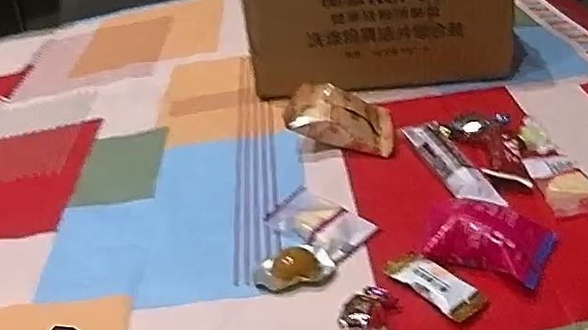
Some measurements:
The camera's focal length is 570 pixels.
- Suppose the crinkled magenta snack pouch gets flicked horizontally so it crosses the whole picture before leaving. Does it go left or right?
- Left
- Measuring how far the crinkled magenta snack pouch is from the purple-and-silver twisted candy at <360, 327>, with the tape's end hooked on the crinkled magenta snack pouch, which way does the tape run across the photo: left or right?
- Left
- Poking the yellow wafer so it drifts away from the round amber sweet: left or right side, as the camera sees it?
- Left
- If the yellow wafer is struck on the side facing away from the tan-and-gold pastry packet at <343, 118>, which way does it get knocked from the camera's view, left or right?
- Left
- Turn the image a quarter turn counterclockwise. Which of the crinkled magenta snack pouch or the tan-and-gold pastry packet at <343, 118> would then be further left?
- The tan-and-gold pastry packet
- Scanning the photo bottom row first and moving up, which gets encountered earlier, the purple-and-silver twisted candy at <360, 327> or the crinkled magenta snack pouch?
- The purple-and-silver twisted candy
